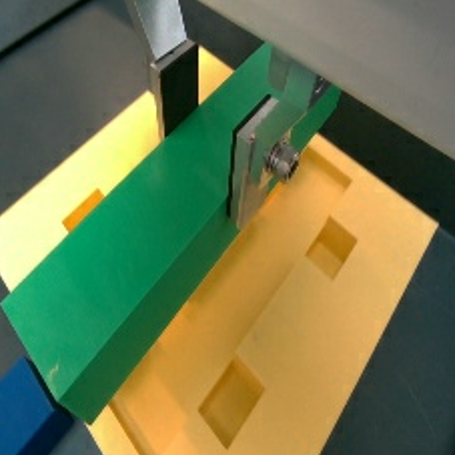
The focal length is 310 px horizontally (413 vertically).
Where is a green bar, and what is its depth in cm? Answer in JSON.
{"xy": [97, 303], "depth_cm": 10.9}
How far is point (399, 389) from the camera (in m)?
0.224
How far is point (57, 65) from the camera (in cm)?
38.5
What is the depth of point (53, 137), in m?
0.335
